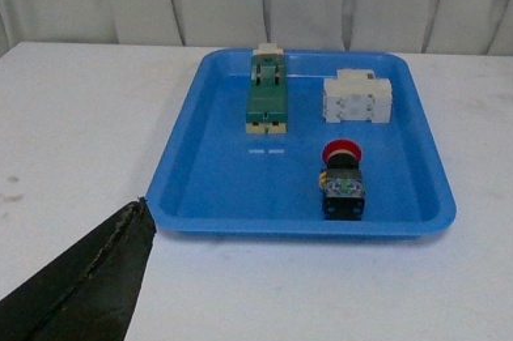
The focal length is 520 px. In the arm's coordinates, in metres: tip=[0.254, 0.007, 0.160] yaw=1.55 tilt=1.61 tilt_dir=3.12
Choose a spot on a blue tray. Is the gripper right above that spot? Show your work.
Blue tray: at (225, 180)
Spot straight below the gripper: below the image
Gap right in the image ≈ -0.079 m
Gap up in the image ≈ 0.328 m
Image right, in the arm's axes = (cos(yaw), sin(yaw)) = (cos(1.55), sin(1.55)) = (0.021, 1.000)
Image up, in the arm's axes = (-sin(yaw), cos(yaw)) = (-1.000, 0.021)
Move = gap right × image right + gap up × image up = -0.079 × (0.021, 1.000) + 0.328 × (-1.000, 0.021) = (-0.330, -0.072) m
Target = tip + move = (0.254, 0.007) + (-0.330, -0.072) = (-0.076, -0.065) m
Length of the move = √((-0.330)² + (-0.072)²) = 0.338 m
Lined up (within 0.02 m)? 0.338 ≥ 0.02, so no
